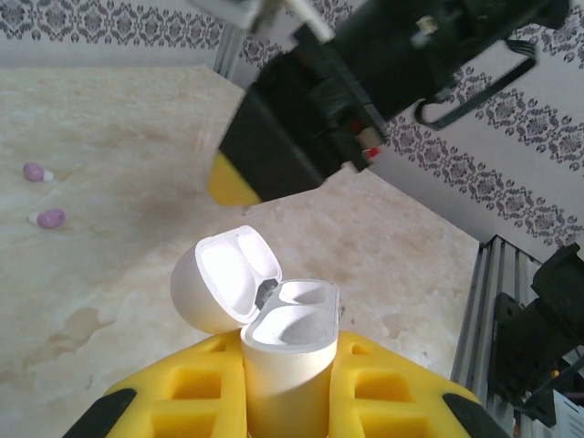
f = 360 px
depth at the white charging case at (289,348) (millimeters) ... 71
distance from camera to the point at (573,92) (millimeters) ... 576
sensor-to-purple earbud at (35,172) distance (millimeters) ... 359
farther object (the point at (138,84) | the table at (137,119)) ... point at (138,84)
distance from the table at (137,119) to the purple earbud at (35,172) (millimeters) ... 209
